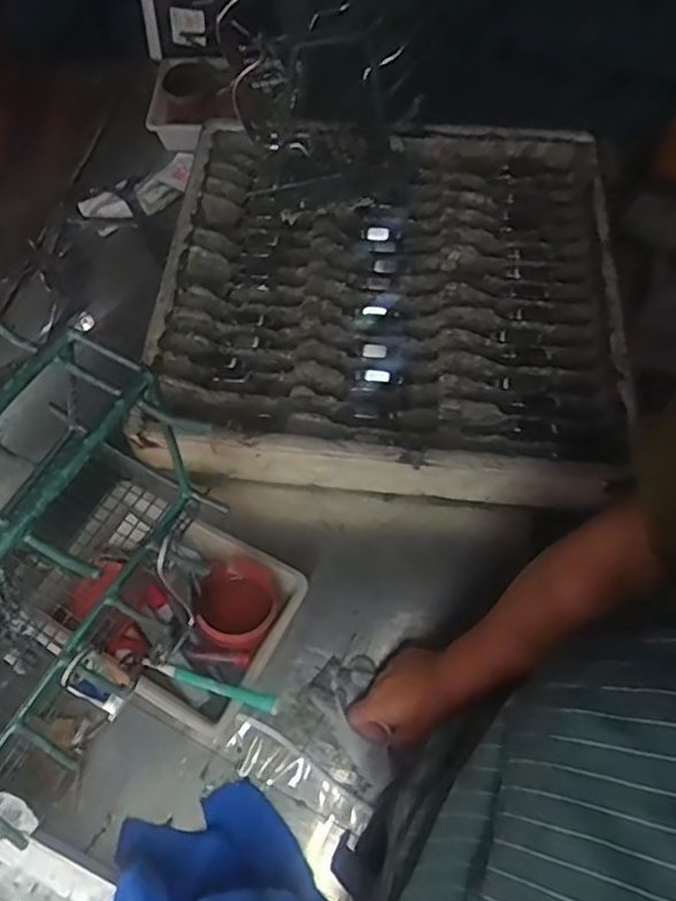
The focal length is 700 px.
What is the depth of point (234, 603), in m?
0.697
